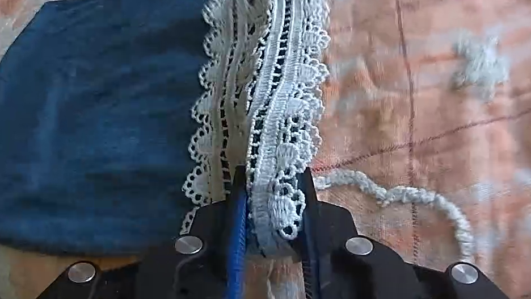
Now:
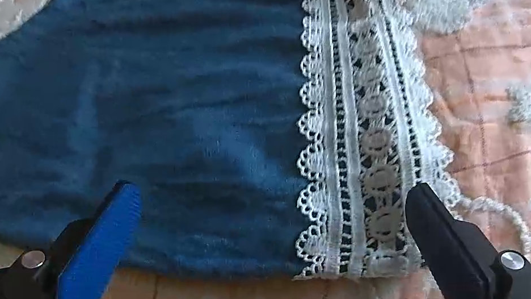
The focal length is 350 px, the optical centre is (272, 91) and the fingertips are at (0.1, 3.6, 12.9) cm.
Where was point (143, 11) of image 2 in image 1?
[96, 20]
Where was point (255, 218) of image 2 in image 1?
[153, 200]
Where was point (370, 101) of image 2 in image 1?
[244, 65]
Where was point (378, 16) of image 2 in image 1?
out of view
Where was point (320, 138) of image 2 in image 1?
[208, 119]
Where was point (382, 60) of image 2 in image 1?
[271, 18]
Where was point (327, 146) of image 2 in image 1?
[214, 126]
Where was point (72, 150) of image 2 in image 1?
[37, 154]
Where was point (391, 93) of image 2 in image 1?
[266, 54]
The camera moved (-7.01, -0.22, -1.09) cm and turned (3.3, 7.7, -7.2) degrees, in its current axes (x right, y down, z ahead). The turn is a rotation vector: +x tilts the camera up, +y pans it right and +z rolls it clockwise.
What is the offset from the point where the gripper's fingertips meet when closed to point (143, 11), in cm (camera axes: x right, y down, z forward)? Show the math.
Same point in image 1: (96, 20)
Lens distortion: too large to triangulate
Estimated depth ≈ 24.7 cm
Right of the camera ≈ -9.7 cm
Down from the camera ≈ -6.1 cm
From the fingertips = (right, down, depth) − fingertips = (-9.7, -6.1, 24.7) − (0.1, 3.6, 12.9) = (-9.8, -9.7, 11.8) cm
Between the fingers? no
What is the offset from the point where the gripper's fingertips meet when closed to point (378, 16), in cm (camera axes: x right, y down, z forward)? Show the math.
Same point in image 1: out of view, so can't triangulate
Estimated depth ≈ 20.1 cm
Right of the camera ≈ 6.4 cm
Down from the camera ≈ -4.6 cm
From the fingertips = (right, down, depth) − fingertips = (6.4, -4.6, 20.1) − (0.1, 3.6, 12.9) = (6.3, -8.2, 7.2) cm
Between the fingers? no
